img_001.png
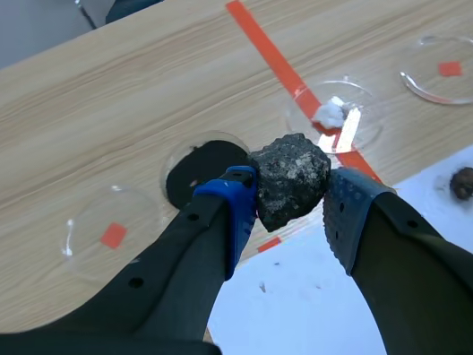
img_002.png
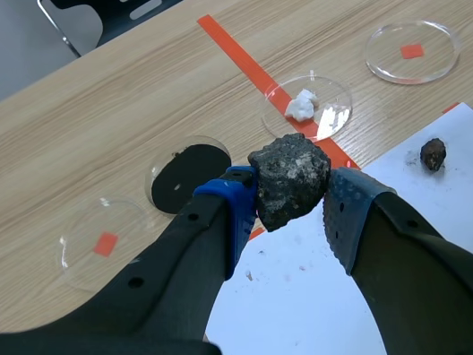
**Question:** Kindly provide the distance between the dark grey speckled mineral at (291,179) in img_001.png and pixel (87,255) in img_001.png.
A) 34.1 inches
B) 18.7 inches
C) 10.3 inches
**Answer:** C

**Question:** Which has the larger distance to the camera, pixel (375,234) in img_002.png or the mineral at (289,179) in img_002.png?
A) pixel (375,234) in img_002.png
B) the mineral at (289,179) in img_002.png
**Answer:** B

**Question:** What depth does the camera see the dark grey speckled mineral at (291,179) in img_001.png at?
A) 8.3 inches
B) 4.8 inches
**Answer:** B

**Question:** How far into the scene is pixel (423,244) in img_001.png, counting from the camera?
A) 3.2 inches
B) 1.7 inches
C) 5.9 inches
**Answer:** A

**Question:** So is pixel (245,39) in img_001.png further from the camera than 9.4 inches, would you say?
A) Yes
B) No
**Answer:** A

